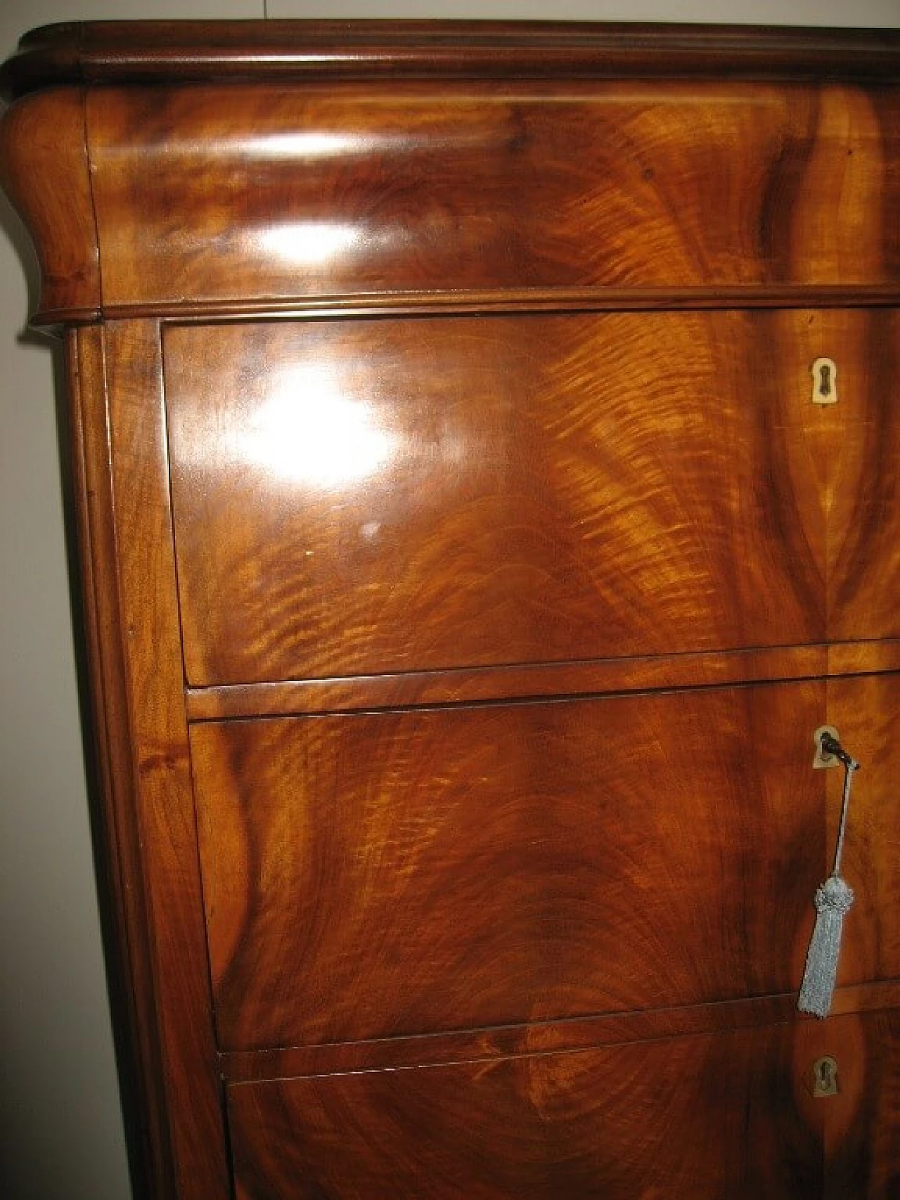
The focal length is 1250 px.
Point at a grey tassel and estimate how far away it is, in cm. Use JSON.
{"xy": [828, 912], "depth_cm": 71.0}
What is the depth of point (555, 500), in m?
0.69
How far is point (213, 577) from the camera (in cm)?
67.0
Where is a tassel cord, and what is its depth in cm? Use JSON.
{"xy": [844, 814], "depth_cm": 71.3}
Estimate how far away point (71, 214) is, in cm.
64.4
